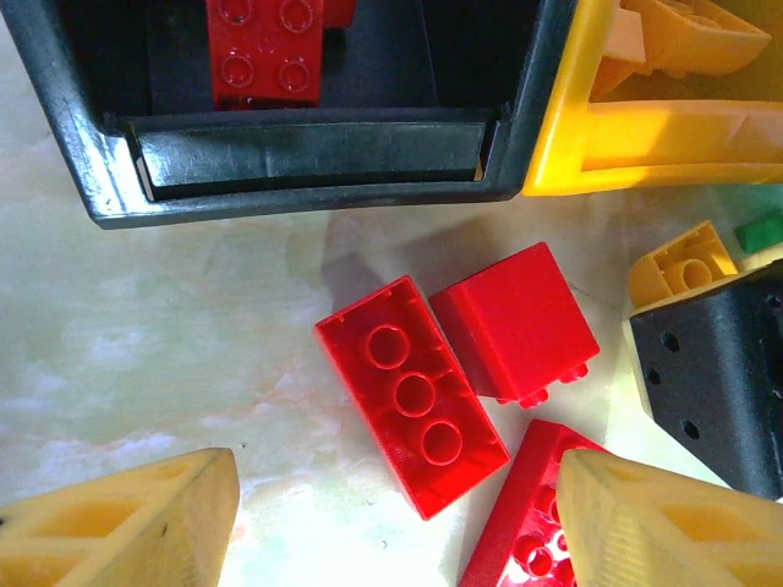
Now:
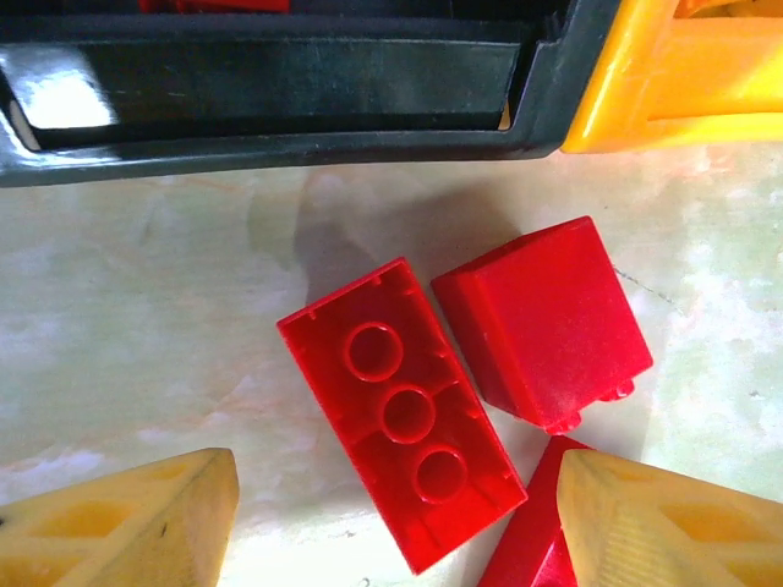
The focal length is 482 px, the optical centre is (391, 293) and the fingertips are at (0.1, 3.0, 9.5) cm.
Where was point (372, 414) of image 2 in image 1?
[387, 395]
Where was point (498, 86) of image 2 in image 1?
[472, 150]
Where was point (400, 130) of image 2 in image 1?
[403, 182]
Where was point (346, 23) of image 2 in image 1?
[365, 112]
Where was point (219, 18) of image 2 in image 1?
[276, 112]
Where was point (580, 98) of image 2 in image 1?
[530, 158]
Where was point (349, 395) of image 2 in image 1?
[369, 380]
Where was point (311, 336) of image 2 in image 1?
[340, 335]
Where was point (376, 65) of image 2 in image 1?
[386, 139]
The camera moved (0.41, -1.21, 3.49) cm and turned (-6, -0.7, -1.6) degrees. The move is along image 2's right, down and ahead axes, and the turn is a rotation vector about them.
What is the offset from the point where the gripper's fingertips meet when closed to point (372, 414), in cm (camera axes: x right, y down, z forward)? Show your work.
Match in image 1: (387, 395)
Lens distortion: small
With the camera's turn undone = (387, 395) rotated by (6, 0.7, 1.6) degrees = (391, 343)
Disparity in y = 343 - 414 = -71 px
Pixels from centre = 343 - 293 = 50 px
Depth = (focal length × move down - pixels from centre × move ahead) / disparity = (482 × (-1.21) - 50 × 3.49) / (-71) = (-583.22 - 174.5) / (-71) = -757.72 / (-71) = 10.7 cm
Right of the camera = (x - centre x) × depth / focal length = (372 - 391) × 10.7 / 482 = -0.4 cm
Down from the camera = (y - centre y) × depth / focal length = (414 - 293) × 10.7 / 482 = 2.7 cm
From the fingertips = (right, down, depth) - fingertips = (-0.4, 2.7, 10.7) - (0.1, 3.0, 9.5) = (-0.5, -0.3, 1.2) cm
Would closing now pinch that exact spot? maybe
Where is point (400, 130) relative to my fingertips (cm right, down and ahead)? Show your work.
Match in image 1: (403, 182)
Lens distortion: small
With the camera's turn undone = (403, 182) rotated by (6, 0.7, 1.6) degrees = (413, 128)
Disparity in x = 413 - 400 = 13 px
Pixels from centre = 413 - 391 = 22 px
Depth = (focal length × move right - pixels from centre × move ahead) / disparity = (482 × 0.41 - 22 × 3.49) / 13 = (197.62 - 76.78) / 13 = 120.84 / 13 = 9.3 cm
Right of the camera = (x - centre x) × depth / focal length = (400 - 391) × 9.3 / 482 = 0.2 cm
Down from the camera = (y - centre y) × depth / focal length = (130 - 293) × 9.3 / 482 = -3.1 cm
From the fingertips = (right, down, depth) - fingertips = (0.2, -3.1, 9.3) - (0.1, 3.0, 9.5) = (0.1, -6.1, -0.2) cm
Would closing now pinch that exact spot? no
